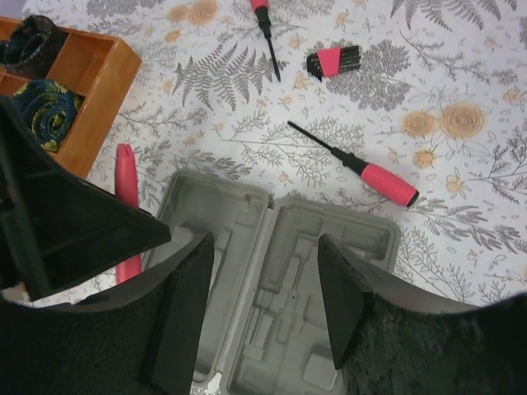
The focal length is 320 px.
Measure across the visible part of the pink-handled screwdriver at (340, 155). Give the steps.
Real span: about 16.0 cm
Opposite edges: (288, 124), (415, 200)
Span in pixels = sqrt((415 - 288)^2 + (200 - 124)^2) = 148 px
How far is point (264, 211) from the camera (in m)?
0.330
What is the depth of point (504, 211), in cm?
29.3
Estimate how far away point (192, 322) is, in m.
0.109
